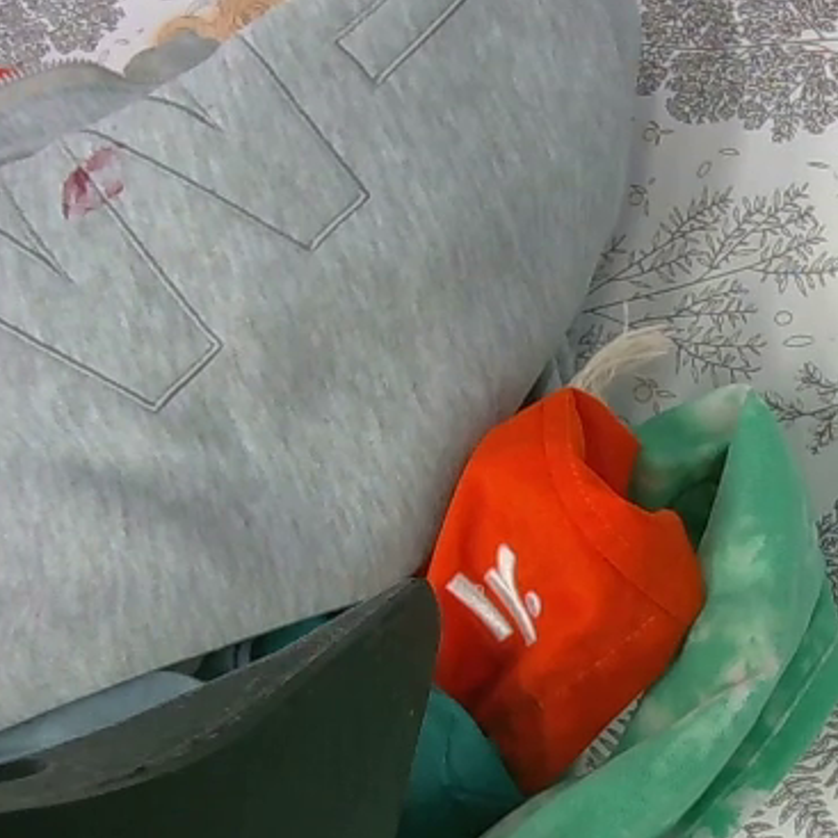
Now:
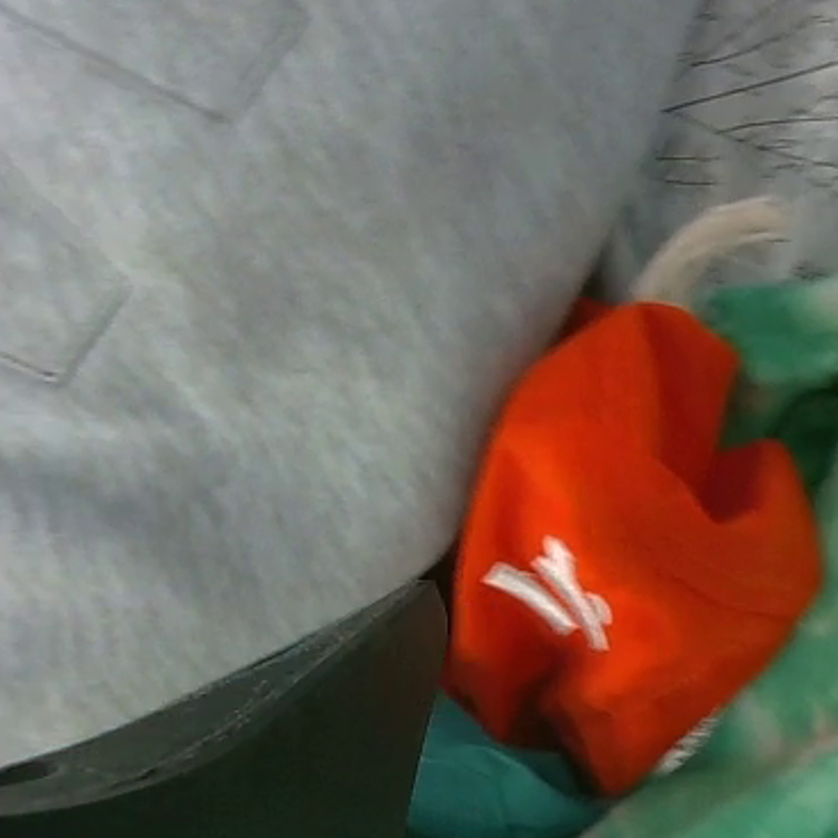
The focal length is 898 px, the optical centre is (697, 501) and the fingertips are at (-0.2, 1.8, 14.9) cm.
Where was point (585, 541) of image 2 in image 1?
[528, 542]
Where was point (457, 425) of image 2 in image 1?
[436, 469]
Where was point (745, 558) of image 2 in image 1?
[651, 547]
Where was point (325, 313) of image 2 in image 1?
[350, 382]
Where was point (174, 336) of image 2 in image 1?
[246, 383]
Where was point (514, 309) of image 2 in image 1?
[483, 394]
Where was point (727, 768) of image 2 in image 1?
[630, 742]
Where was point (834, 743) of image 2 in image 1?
[714, 699]
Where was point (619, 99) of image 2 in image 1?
[560, 270]
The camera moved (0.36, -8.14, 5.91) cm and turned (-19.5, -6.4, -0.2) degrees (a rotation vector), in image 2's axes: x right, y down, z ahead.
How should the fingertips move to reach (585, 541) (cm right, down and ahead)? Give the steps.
Same point in image 1: (528, 542)
Lens distortion: small
With the camera's turn undone = (528, 542) rotated by (19.5, 6.4, 0.2) degrees = (626, 229)
Shift in y = 229 - 541 = -312 px
Pixels from centre = 229 - 501 = -272 px
Depth = (focal length · move down - pixels from centre · move ahead) / shift = (898 · (-8.14) - (-272) · 5.91) / (-312) = (-7309.72 - (-1607.52)) / (-312) = -5702.2 / (-312) = 18.3 cm
Right of the camera = (x - centre x) · depth / focal length = (585 - 697) · 18.3 / 898 = -2.3 cm
Down from the camera = (y - centre y) · depth / focal length = (541 - 501) · 18.3 / 898 = 0.8 cm
Offset = (right, down, depth) - fingertips = (-2.3, 0.8, 18.3) - (-0.2, 1.8, 14.9) = (-2.1, -1.0, 3.4) cm
Would the fingertips close on that exact spot? no
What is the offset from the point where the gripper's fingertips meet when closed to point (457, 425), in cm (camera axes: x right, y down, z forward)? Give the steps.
Same point in image 1: (436, 469)
Lens distortion: small
With the camera's turn undone = (436, 469) rotated by (19.5, 6.4, 0.2) degrees = (528, 151)
Shift in y = 151 - 425 = -274 px
Pixels from centre = 151 - 501 = -350 px
Depth = (focal length · move down - pixels from centre · move ahead) / shift = (898 · (-8.14) - (-350) · 5.91) / (-274) = (-7309.72 - (-2068.5)) / (-274) = -5241.22 / (-274) = 19.1 cm
Right of the camera = (x - centre x) · depth / focal length = (457 - 697) · 19.1 / 898 = -5.1 cm
Down from the camera = (y - centre y) · depth / focal length = (425 - 501) · 19.1 / 898 = -1.6 cm
Offset = (right, down, depth) - fingertips = (-5.1, -1.6, 19.1) - (-0.2, 1.8, 14.9) = (-4.9, -3.4, 4.2) cm
Would the fingertips close on that exact spot? no
